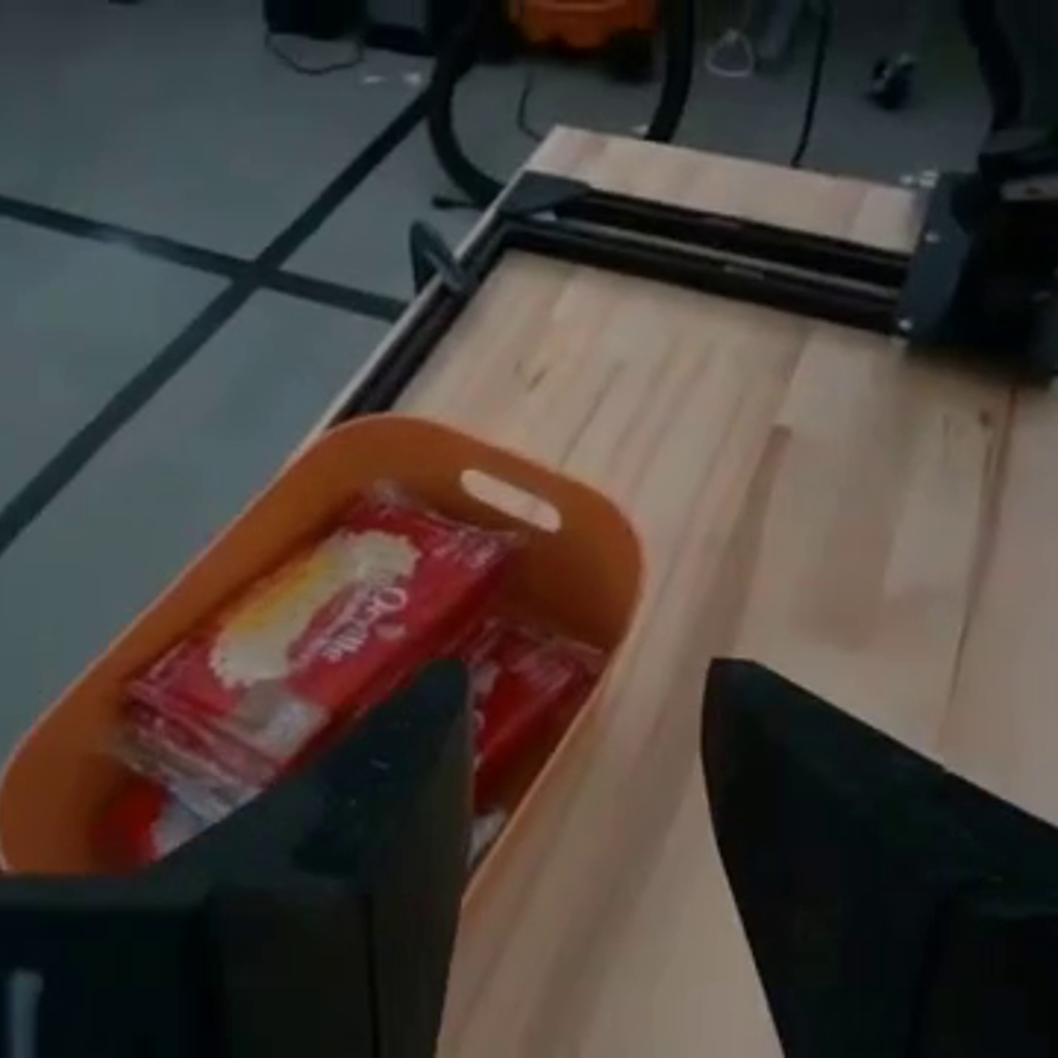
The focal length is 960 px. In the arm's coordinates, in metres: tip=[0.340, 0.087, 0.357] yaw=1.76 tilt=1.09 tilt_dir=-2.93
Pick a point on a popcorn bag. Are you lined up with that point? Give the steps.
Popcorn bag: at (421, 548)
Where the gripper would land if it went straight down: below the image
Gap right in the image ≈ -0.067 m
Gap up in the image ≈ 0.245 m
Image right, in the arm's axes = (cos(yaw), sin(yaw)) = (cos(1.76), sin(1.76)) = (-0.188, 0.982)
Image up, in the arm's axes = (-sin(yaw), cos(yaw)) = (-0.982, -0.188)
Move = gap right × image right + gap up × image up = -0.067 × (-0.188, 0.982) + 0.245 × (-0.982, -0.188) = (-0.228, -0.112) m
Target = tip + move = (0.340, 0.087) + (-0.228, -0.112) = (0.112, -0.025) m
Length of the move = √((-0.228)² + (-0.112)²) = 0.254 m
Lined up (within 0.02 m)? 0.254 ≥ 0.02, so no
